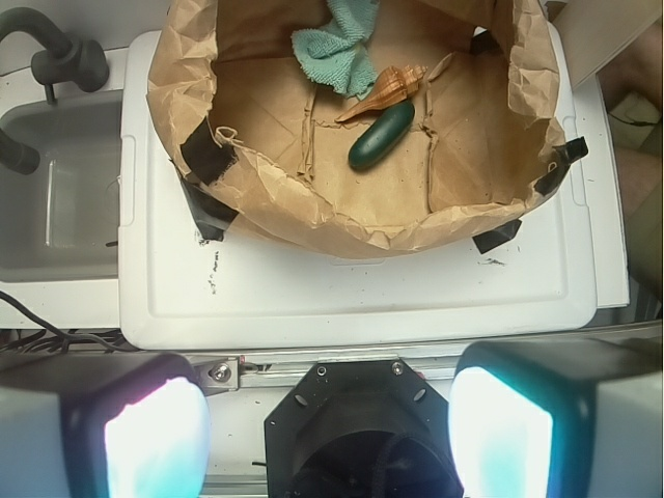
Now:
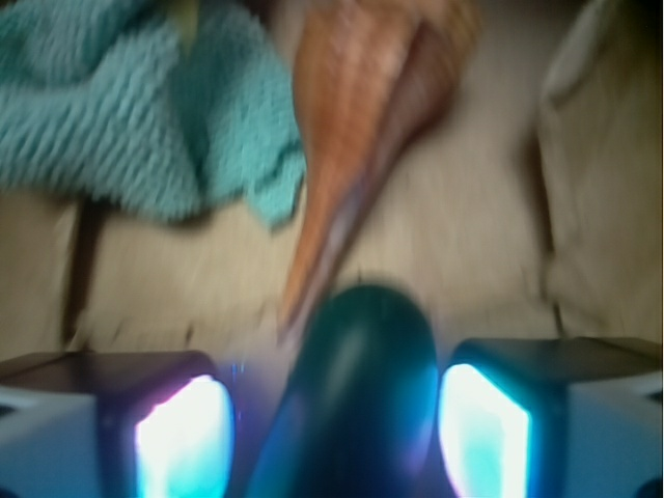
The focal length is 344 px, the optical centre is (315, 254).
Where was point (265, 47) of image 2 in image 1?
[367, 57]
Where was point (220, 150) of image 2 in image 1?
[353, 81]
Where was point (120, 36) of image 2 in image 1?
[343, 51]
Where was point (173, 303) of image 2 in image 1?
[336, 116]
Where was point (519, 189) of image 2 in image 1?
[421, 103]
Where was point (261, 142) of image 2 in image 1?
[363, 81]
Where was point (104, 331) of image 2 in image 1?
[316, 121]
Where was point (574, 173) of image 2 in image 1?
[434, 102]
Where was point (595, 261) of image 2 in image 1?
[434, 121]
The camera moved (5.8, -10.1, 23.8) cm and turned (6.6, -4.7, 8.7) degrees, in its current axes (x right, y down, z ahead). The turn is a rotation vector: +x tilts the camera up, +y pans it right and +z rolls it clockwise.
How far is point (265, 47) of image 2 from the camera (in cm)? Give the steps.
In image 1: (367, 57)
Lens distortion: small
Without the rotation = (367, 57) rotated by (-6.6, 4.7, -8.7) degrees = (366, 97)
Parallax in x = 366 − 265 = 101 px
Pixels from centre = 366 − 315 = 51 px
Depth = (focal length × move right − pixels from centre × move ahead) ÷ parallax = (344 × 5.8 − 51 × 23.8) ÷ 101 = (1995.2 − 1213.8) ÷ 101 = 781.4 ÷ 101 = 7.7 cm
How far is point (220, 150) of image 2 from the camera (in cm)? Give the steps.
In image 1: (353, 81)
Lens distortion: small
Without the rotation = (353, 81) rotated by (-6.6, 4.7, -8.7) degrees = (356, 121)
Parallax in x = 356 − 220 = 136 px
Pixels from centre = 356 − 315 = 41 px
Depth = (focal length × move right − pixels from centre × move ahead) ÷ parallax = (344 × 5.8 − 41 × 23.8) ÷ 136 = (1995.2 − 975.8) ÷ 136 = 1019.4 ÷ 136 = 7.5 cm
